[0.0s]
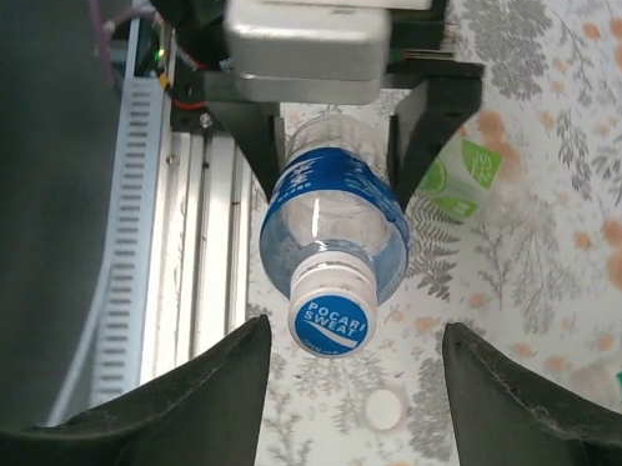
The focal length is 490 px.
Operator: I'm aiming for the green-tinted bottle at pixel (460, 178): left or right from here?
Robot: right
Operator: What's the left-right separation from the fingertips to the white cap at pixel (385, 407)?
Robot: right by 2.2 centimetres
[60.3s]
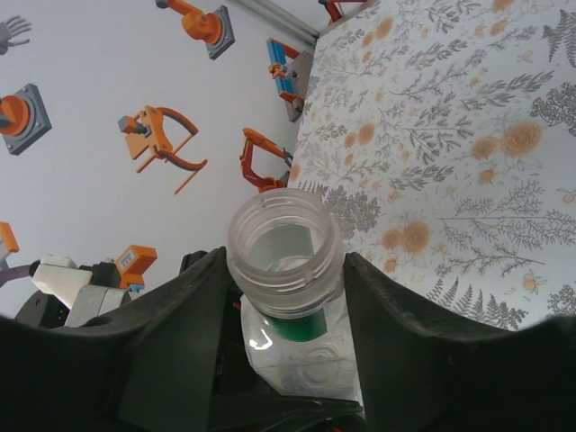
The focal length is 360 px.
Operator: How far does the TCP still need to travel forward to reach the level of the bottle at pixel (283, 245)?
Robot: 1.5 centimetres
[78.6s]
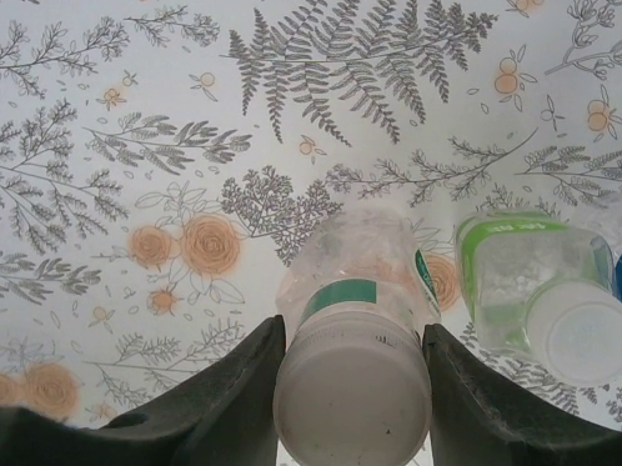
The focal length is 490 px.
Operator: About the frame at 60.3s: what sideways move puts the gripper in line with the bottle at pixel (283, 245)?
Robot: left by 0.1 centimetres
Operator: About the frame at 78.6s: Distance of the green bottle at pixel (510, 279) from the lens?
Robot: 20.9 centimetres
